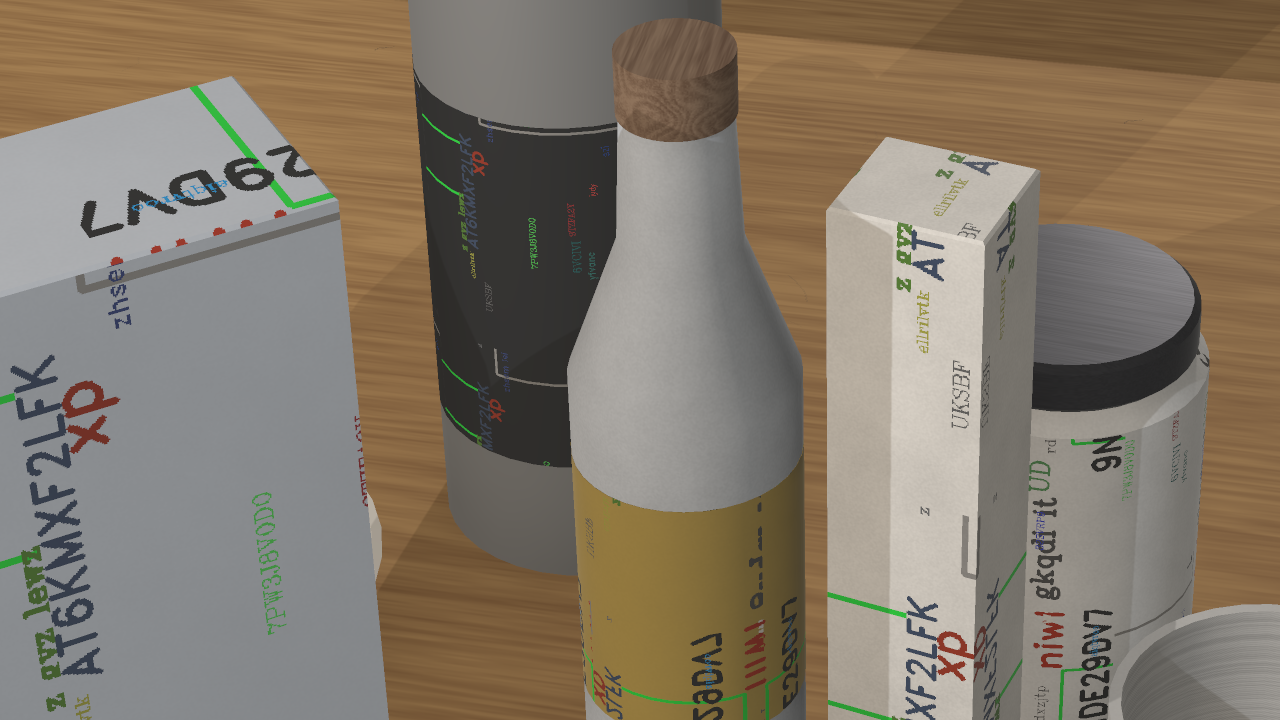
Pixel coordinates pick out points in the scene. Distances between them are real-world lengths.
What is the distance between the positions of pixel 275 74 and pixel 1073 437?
18.65 inches

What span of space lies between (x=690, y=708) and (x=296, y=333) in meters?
0.262

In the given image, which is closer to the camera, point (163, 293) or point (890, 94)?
point (163, 293)

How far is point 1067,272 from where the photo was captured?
3.085 ft

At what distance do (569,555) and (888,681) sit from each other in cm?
15.6

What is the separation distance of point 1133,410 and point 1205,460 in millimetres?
169

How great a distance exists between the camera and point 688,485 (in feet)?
2.849

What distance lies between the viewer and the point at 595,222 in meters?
0.970

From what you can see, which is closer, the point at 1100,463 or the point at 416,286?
the point at 1100,463

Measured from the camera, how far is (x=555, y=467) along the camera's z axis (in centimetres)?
101.8

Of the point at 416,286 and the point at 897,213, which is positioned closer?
the point at 897,213

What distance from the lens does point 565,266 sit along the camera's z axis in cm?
97.7

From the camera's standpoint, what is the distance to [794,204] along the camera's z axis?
120.7 centimetres

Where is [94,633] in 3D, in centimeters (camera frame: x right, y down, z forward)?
(-10.9, 5.4, 69.3)

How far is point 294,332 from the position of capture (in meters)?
0.679

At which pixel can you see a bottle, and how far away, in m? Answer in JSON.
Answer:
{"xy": [686, 416], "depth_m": 0.859}

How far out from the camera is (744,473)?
871 millimetres

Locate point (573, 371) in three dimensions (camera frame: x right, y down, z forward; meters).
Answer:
(-0.017, 0.003, 0.879)
